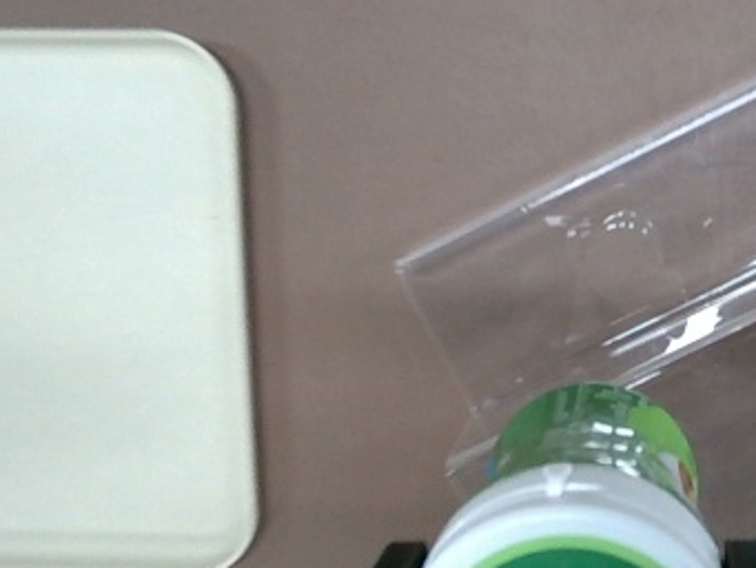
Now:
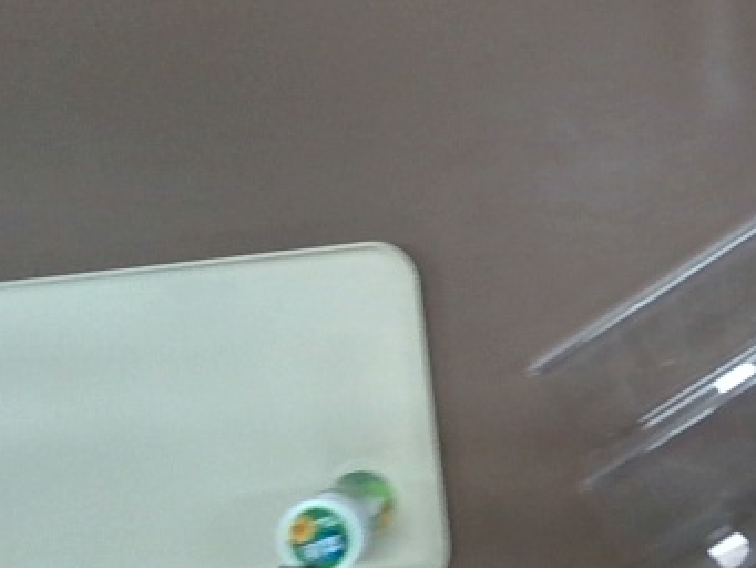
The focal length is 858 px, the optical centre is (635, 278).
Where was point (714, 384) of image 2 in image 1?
[682, 324]
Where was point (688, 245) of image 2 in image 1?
[670, 96]
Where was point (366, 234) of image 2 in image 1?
[163, 20]
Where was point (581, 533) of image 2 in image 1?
hidden
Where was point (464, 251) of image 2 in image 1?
[315, 67]
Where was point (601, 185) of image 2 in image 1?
out of view
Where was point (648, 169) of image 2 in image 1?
out of view
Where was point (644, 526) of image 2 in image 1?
hidden
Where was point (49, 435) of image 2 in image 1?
out of view
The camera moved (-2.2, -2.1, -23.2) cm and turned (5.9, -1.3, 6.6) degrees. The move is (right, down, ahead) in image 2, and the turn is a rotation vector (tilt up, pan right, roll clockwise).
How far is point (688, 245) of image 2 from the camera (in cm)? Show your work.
In image 1: (670, 96)
Lens distortion: small
Corrected for the turn = (670, 96) rotated by (-5.9, 1.3, -6.6) degrees = (673, 182)
Parallax in y = 182 - 245 = -63 px
Pixels from centre = 182 - 278 = -96 px
Depth = (focal length * move down - pixels from centre * move ahead) / parallax = (858 * (-2.1) - (-96) * (-23.2)) / (-63) = (-1801.8 - 2227.2) / (-63) = -4029 / (-63) = 64.0 cm
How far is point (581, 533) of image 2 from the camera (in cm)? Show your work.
In image 1: hidden, so can't triangulate
Depth ~ 64.4 cm
